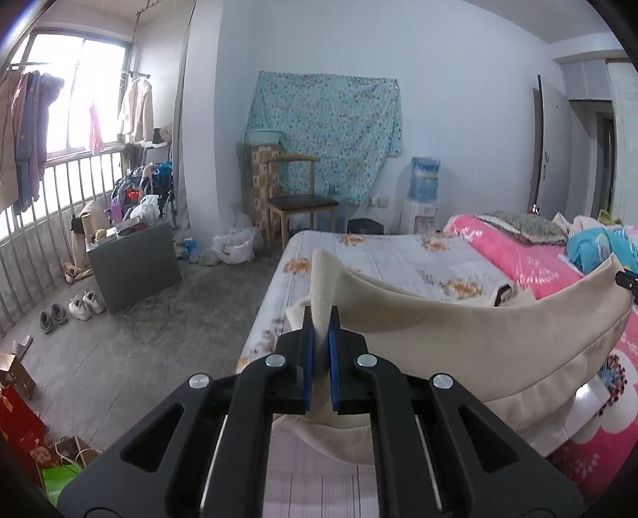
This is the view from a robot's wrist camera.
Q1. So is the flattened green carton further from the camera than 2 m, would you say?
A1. flattened green carton not visible

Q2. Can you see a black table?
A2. no

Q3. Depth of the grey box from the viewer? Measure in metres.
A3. 1.10

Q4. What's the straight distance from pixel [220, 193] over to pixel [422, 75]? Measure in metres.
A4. 2.03

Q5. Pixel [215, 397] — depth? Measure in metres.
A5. 0.06

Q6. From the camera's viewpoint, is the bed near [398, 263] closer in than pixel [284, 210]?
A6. yes

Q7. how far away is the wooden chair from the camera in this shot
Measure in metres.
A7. 1.64

